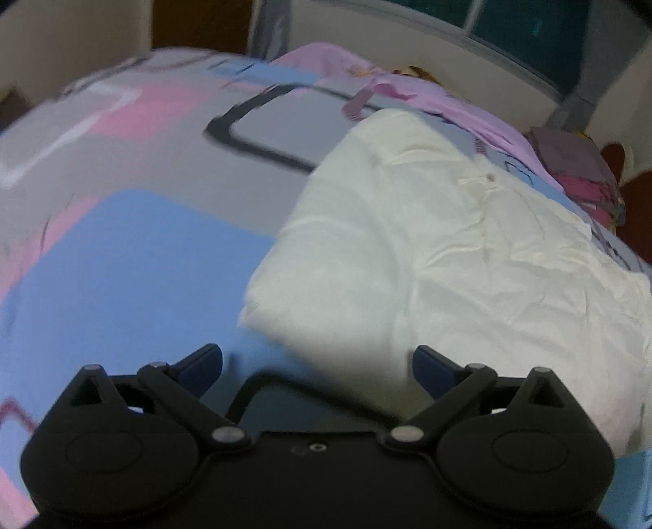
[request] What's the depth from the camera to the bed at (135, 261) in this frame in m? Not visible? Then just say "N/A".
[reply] It's roughly 0.195 meters from the lens.
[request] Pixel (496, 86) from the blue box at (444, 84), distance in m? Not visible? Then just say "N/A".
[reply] N/A
